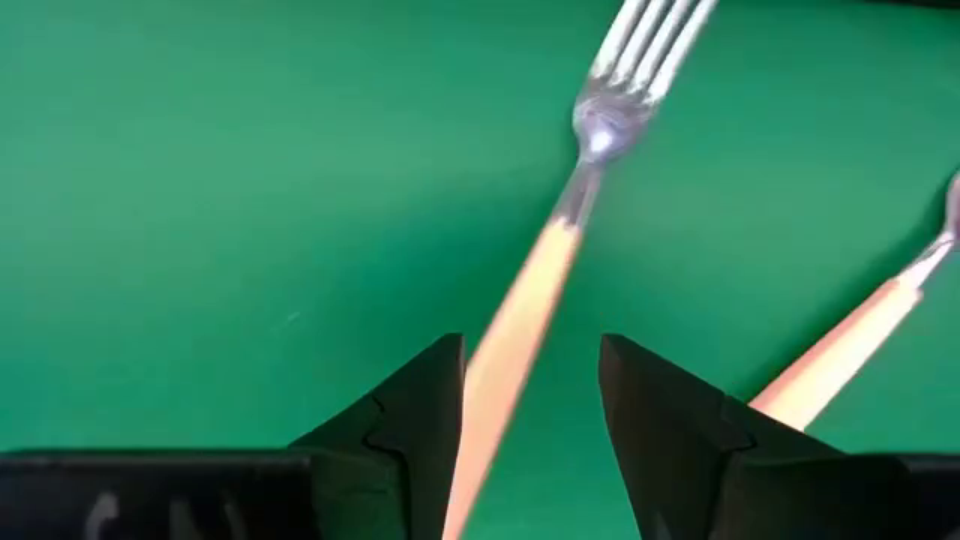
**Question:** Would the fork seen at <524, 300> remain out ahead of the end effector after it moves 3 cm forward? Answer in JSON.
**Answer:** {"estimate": true}

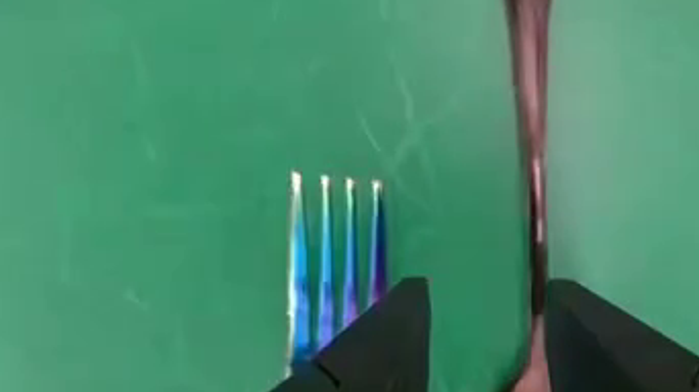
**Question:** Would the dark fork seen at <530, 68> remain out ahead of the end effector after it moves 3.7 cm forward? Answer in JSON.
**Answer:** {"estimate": true}

